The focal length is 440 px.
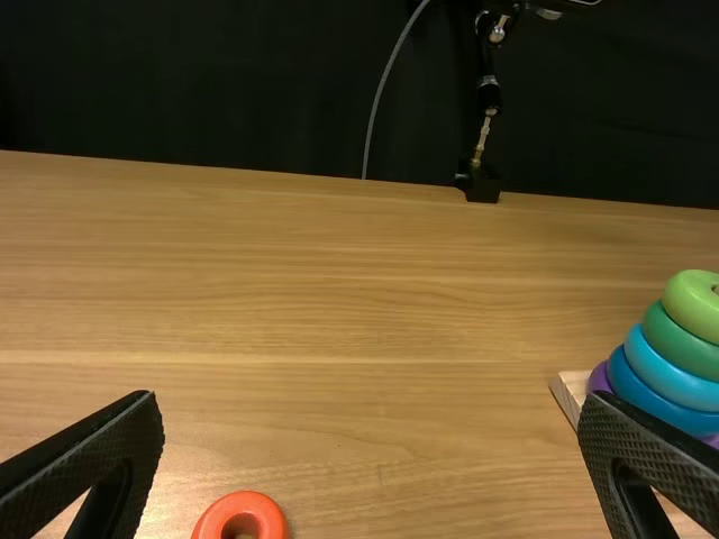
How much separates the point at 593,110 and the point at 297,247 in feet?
1.845

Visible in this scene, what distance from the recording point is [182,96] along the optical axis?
0.595 metres

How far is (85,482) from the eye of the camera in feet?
0.199

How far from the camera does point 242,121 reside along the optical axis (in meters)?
0.622

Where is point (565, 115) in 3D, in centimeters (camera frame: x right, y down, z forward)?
(32.7, -24.6, 70.5)

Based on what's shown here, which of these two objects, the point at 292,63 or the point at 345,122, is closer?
the point at 292,63

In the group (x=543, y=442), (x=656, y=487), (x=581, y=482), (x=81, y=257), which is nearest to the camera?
(x=656, y=487)

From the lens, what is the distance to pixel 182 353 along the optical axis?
0.303 metres

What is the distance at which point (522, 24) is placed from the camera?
63.1 cm

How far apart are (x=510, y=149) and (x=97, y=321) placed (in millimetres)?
645

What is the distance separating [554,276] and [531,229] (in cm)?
11.0

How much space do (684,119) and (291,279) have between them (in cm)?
72.8

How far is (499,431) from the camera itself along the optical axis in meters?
0.282

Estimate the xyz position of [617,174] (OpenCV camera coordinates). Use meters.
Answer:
(0.446, -0.163, 0.766)

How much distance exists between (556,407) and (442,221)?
28.1cm

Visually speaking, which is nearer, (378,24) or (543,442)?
(543,442)

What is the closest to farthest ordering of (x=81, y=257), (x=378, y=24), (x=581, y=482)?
(x=581, y=482), (x=81, y=257), (x=378, y=24)

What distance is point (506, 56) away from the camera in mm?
651

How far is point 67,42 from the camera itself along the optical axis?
21.56 inches

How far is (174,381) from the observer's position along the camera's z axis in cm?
28.1

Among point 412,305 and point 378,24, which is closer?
point 412,305

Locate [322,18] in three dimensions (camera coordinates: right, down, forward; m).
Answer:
(-0.052, -0.323, 0.566)

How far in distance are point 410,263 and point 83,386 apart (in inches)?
11.59
